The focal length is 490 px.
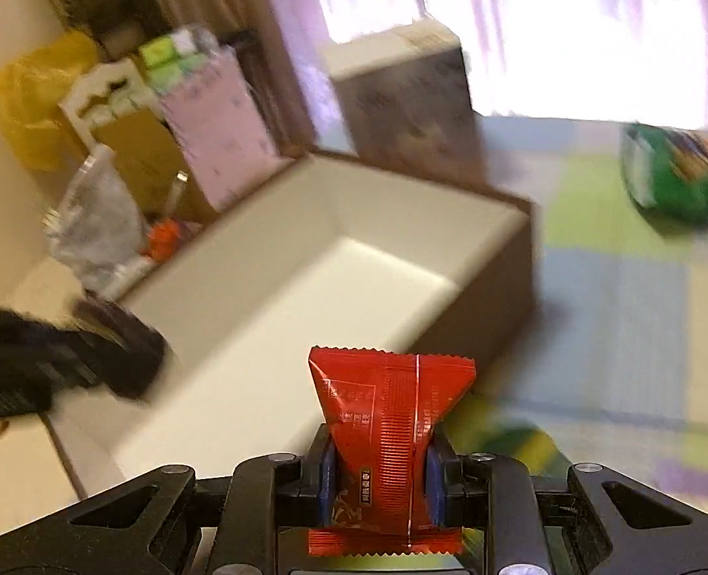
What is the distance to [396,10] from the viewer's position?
1.37m

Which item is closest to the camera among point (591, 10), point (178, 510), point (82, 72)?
point (178, 510)

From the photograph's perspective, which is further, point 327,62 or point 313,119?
point 313,119

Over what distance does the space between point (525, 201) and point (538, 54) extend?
1.26 meters

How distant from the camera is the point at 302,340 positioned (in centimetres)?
44.4

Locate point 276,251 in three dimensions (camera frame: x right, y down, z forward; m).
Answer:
(-0.077, -0.036, 0.479)

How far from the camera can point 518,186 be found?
51.6 centimetres

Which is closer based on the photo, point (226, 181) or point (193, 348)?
point (193, 348)

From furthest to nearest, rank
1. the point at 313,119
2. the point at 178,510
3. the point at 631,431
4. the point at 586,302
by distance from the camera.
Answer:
the point at 313,119 → the point at 586,302 → the point at 631,431 → the point at 178,510

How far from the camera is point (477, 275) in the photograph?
280mm

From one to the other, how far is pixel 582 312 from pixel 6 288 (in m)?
1.69

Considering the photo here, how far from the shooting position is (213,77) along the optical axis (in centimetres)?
122.2

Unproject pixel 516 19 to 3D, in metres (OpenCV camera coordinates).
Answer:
(0.470, -0.810, 1.239)

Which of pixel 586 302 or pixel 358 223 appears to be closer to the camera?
pixel 586 302

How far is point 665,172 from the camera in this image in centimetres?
38.2

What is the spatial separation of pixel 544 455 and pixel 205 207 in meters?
1.14

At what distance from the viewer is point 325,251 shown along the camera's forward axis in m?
0.52

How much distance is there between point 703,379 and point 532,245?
17.2 centimetres

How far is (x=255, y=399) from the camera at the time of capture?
1.348 ft

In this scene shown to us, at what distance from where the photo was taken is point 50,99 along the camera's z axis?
118.1cm

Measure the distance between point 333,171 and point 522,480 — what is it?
16.17 inches

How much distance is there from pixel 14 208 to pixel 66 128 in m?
0.37

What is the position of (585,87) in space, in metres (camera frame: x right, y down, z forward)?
(0.705, -0.635, 1.301)
